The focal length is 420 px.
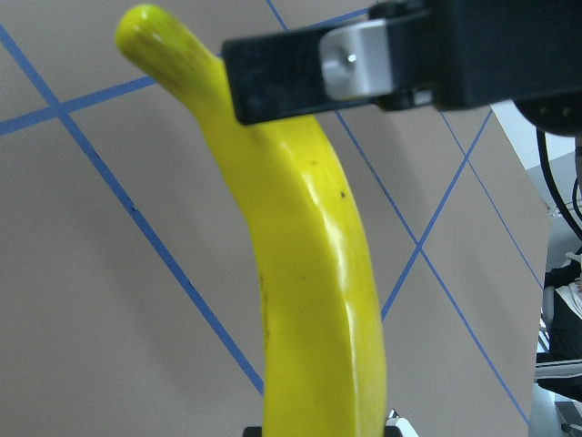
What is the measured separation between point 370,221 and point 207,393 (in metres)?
0.36

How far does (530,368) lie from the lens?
0.87m

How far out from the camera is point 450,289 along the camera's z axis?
741 millimetres

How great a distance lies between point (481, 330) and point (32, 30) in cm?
79.3

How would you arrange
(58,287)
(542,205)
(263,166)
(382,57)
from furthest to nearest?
(542,205), (58,287), (263,166), (382,57)

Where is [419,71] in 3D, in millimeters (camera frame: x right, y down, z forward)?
(32, -37, 106)

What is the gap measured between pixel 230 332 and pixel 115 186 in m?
0.17

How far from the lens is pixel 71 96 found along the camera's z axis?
373 mm

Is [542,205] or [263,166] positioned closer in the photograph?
[263,166]

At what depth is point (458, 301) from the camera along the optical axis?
0.75 m

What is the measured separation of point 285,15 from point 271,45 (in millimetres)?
613

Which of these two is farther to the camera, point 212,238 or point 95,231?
point 212,238

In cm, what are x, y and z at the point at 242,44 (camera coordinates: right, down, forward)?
(-1.3, -4.6, 11.1)

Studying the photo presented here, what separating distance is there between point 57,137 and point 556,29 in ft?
1.20

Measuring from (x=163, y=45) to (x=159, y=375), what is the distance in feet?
0.95

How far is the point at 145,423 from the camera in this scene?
33.0cm

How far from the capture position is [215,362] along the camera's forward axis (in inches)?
15.27

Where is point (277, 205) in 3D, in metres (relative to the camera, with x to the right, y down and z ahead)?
(-0.005, -0.005, 0.149)

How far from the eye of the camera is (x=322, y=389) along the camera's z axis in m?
0.14

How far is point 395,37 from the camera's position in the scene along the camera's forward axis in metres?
0.10

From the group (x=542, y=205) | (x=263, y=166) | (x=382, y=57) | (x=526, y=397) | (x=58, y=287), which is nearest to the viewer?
(x=382, y=57)

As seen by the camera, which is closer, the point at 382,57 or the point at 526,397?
the point at 382,57

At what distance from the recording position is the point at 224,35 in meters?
0.54
